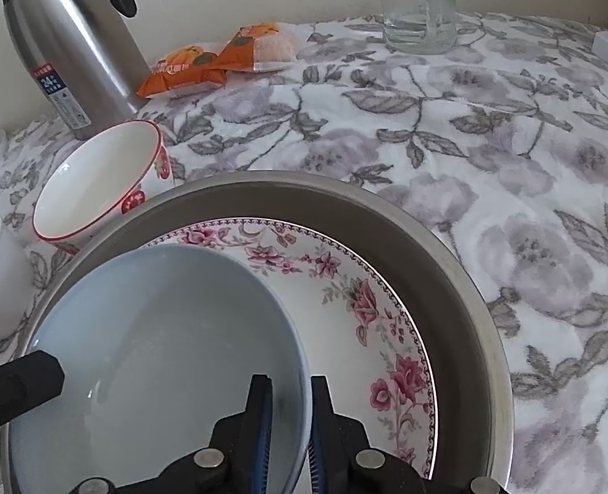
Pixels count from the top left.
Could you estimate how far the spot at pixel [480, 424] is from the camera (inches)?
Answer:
4.0 in
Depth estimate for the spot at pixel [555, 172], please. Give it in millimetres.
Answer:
221 mm
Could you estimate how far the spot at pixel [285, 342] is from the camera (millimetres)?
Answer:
109 mm
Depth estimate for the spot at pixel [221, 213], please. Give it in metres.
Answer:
0.183 m
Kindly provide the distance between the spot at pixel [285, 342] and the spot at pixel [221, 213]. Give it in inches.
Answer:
3.7 in
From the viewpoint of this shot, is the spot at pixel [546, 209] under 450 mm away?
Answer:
Yes
